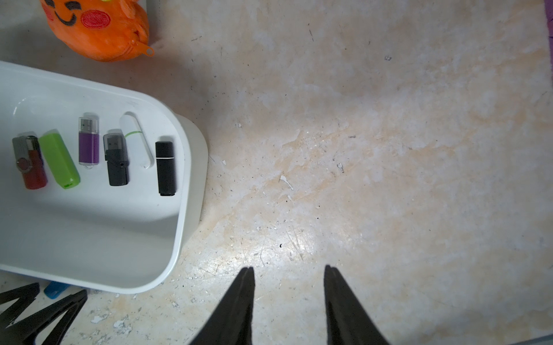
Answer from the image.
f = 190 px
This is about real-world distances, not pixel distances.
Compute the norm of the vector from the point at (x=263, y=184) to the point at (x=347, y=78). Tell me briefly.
Approximately 144 millimeters.
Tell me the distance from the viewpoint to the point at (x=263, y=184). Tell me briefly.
Maybe 227 millimeters.
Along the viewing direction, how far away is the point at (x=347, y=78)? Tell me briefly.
212 millimeters or so.
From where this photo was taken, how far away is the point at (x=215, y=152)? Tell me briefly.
I'd say 223 millimeters.
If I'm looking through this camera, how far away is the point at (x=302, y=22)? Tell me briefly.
Roughly 206 millimeters from the viewpoint.
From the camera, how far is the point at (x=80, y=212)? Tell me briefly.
Roughly 233 millimeters.
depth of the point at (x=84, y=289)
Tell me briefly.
Estimated at 228 millimeters.
